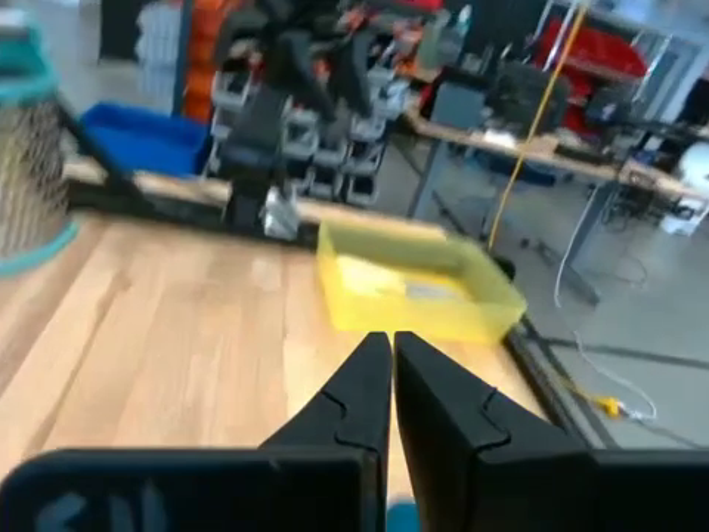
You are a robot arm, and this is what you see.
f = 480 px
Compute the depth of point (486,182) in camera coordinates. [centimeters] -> 377.8
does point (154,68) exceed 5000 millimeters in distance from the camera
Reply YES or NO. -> NO
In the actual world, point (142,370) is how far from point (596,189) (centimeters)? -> 308.6
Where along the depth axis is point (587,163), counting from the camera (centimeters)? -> 252.2
